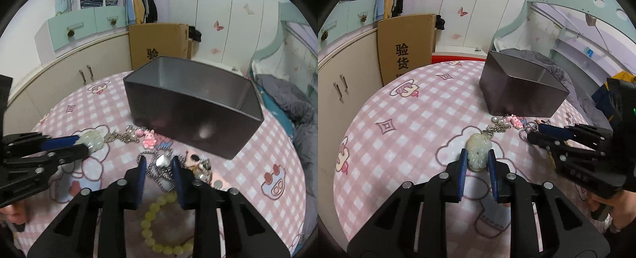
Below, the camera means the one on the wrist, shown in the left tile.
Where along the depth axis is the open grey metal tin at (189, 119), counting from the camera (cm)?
Roughly 11.3 centimetres
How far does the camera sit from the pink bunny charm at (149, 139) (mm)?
Roughly 144 millimetres
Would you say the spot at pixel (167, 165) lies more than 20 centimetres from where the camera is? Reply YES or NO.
NO
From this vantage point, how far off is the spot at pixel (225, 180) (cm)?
Roughly 11.2 centimetres
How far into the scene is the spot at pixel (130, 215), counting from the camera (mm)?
Roughly 93 millimetres
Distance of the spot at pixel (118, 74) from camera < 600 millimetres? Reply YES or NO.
YES
